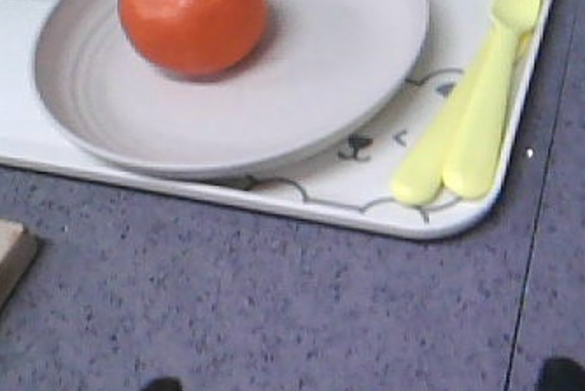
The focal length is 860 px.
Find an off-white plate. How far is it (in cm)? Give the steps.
Pixel: (333, 58)
Edges: (36, 78), (427, 9)
Apparent span = sqrt((427 - 36)^2 + (78 - 9)^2) = 397 px
Actual span: about 19.6 cm
Distance = focal length * actual span / apparent span = 860 * 19.6 / 397 = 42.5 cm
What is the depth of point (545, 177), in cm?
38.2
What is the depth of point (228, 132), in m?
0.415
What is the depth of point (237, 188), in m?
0.391
